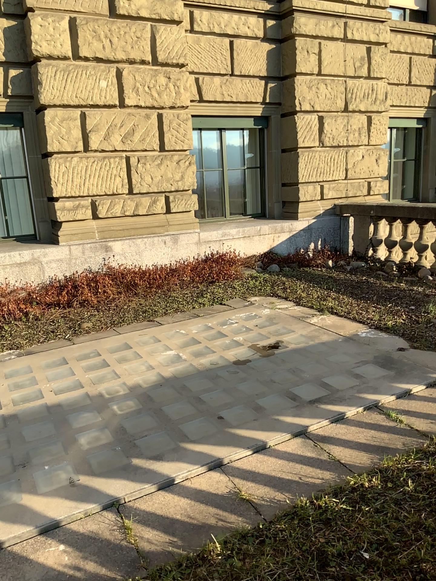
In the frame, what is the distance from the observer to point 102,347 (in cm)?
383

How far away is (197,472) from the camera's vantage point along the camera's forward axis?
86.4 inches

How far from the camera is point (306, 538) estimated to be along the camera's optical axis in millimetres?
1778

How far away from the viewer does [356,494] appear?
1.98 meters

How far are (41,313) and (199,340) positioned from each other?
187 cm

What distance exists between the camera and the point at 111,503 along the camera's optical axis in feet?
6.61

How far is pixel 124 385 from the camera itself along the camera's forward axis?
3098 mm

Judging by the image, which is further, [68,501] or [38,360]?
[38,360]

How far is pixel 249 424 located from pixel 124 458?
0.67m

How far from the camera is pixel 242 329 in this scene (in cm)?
399

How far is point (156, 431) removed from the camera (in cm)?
253

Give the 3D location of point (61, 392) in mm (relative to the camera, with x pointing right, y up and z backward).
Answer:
(-995, -694, -3076)

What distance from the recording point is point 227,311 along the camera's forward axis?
4516 millimetres

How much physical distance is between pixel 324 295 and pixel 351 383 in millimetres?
1948

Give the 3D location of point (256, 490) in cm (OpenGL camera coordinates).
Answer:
(17, -89, -207)

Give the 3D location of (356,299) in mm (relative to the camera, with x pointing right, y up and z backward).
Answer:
(1333, -148, -4598)

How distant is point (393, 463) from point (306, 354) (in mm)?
1272

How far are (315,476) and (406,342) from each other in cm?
172

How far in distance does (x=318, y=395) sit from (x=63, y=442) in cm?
143
